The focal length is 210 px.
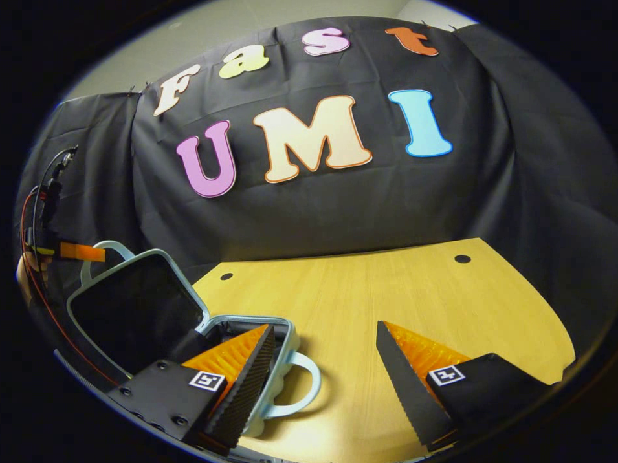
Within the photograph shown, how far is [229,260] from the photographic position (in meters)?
0.826

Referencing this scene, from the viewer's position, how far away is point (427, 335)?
0.312 meters

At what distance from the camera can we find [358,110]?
1.839 feet

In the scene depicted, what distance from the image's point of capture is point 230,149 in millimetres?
642

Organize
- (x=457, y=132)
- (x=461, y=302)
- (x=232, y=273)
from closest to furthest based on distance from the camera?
(x=461, y=302)
(x=457, y=132)
(x=232, y=273)

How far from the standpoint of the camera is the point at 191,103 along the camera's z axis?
60.8 centimetres

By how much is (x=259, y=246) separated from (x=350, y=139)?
1.777 ft

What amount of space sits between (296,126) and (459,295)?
2.439 ft

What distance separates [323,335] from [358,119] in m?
0.705

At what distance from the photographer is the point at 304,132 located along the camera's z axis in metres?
0.611

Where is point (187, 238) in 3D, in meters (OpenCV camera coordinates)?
(-0.545, 0.034, 0.814)

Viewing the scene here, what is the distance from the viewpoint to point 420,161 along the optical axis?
57.0 cm

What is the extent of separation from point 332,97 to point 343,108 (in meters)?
0.061

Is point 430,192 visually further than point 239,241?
No

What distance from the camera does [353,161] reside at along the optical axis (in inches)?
24.31

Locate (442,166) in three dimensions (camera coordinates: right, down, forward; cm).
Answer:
(44.6, -25.5, 55.7)

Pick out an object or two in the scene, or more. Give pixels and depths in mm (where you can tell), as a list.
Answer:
- table (426, 302): 404 mm
- lid (134, 309)
- shell (280, 323): 362 mm

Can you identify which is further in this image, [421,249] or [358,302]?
[421,249]
